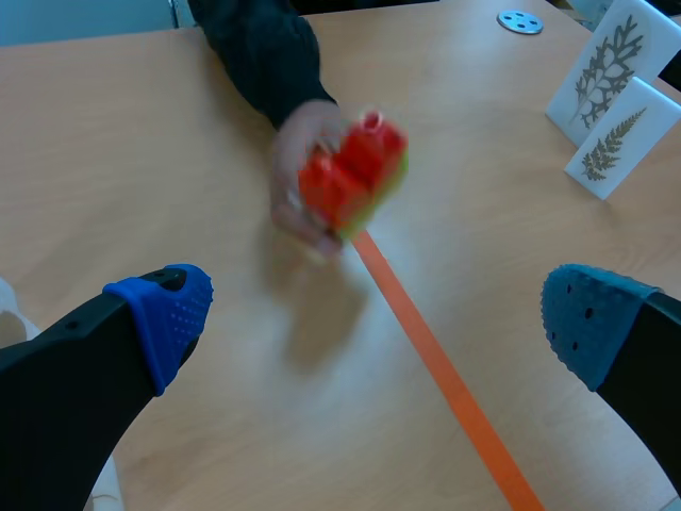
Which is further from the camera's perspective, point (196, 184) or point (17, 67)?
point (17, 67)

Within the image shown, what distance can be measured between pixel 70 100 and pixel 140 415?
350mm

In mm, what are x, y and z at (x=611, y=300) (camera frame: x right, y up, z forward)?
(55, -8, 86)

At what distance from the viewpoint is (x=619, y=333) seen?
85 millimetres

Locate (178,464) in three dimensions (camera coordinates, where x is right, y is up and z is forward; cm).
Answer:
(-10.4, -12.6, 26.0)

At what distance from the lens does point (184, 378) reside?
0.952 ft

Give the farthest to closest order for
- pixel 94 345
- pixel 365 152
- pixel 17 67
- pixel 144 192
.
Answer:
1. pixel 17 67
2. pixel 144 192
3. pixel 365 152
4. pixel 94 345

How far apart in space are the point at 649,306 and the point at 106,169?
1.400 feet

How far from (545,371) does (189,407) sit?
0.27 meters

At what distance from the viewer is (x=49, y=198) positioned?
36.1 centimetres

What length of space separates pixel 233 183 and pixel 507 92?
14.80 inches

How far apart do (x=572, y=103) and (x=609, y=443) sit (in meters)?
0.38

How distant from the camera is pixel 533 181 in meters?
0.45

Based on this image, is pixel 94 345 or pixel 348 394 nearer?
pixel 94 345

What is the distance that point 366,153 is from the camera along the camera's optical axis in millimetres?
247

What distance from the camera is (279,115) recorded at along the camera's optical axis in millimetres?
400

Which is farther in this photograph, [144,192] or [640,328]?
[144,192]

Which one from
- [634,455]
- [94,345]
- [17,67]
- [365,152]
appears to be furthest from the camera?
[17,67]

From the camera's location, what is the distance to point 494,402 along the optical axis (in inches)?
12.06

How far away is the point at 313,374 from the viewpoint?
303 millimetres

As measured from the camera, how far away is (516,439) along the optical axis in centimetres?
29.3

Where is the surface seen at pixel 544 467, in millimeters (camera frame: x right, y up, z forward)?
(137, -140, 284)

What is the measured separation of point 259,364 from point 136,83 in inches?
14.15
